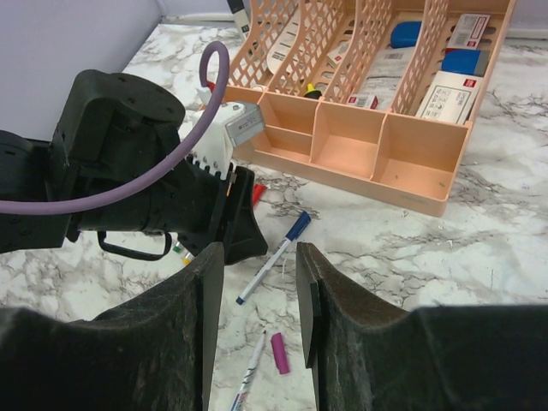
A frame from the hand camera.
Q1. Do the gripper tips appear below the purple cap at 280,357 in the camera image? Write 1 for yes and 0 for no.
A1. 0

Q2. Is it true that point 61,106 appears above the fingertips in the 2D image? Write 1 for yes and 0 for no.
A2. 1

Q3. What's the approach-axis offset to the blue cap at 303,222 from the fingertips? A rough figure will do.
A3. 17 centimeters

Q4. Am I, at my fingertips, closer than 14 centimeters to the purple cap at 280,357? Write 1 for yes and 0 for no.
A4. 0

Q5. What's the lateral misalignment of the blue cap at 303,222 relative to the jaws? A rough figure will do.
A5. Right: 4 centimeters

